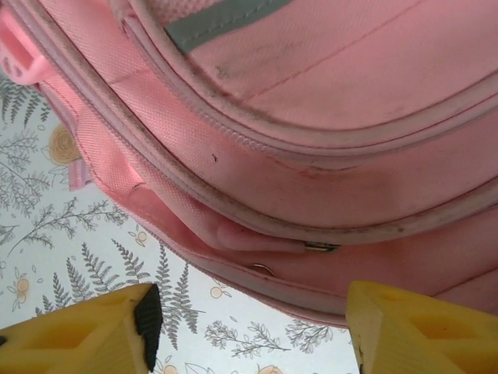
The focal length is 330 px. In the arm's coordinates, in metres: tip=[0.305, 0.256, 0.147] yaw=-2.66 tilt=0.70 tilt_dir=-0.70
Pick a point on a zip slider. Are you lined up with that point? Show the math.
Zip slider: pixel (23, 64)
Where the gripper would land if it went straight down: (281, 280)
Gap right in the picture ≈ -0.094 m
Gap up in the picture ≈ 0.088 m
Picture right, in the arm's axes = (cos(yaw), sin(yaw)) = (cos(-2.66), sin(-2.66)) = (-0.886, -0.463)
Picture up, in the arm's axes = (-sin(yaw), cos(yaw)) = (0.463, -0.886)
Move = gap right × picture right + gap up × picture up = -0.094 × (-0.886, -0.463) + 0.088 × (0.463, -0.886) = (0.124, -0.034) m
Target = tip + move = (0.305, 0.256) + (0.124, -0.034) = (0.429, 0.222) m
Length of the move = √(0.124² + (-0.034)²) = 0.129 m
Lined up (within 0.02 m)? 0.129 ≥ 0.02, so no
